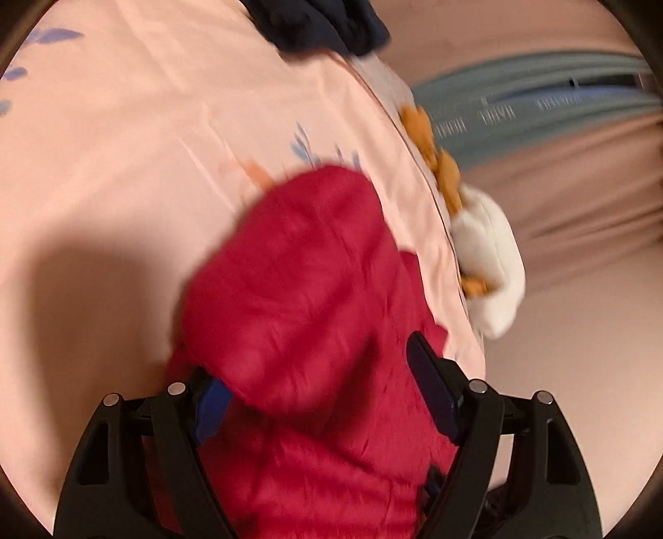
Operator: camera to pixel column 393, row 214 distance pls
Roughly is fine. Don't use digits.
Robot: Forty-four centimetres.
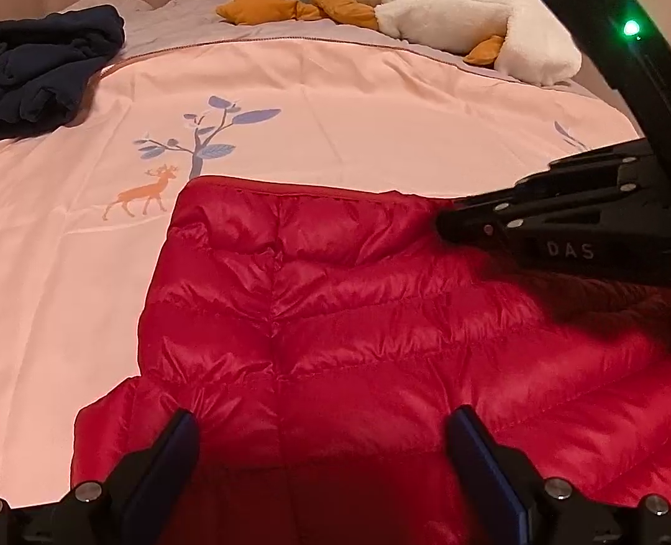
Operator: camera to pixel column 616, row 292 distance pls
Roughly is fine. Don't use digits.
Robot: Fifteen centimetres.
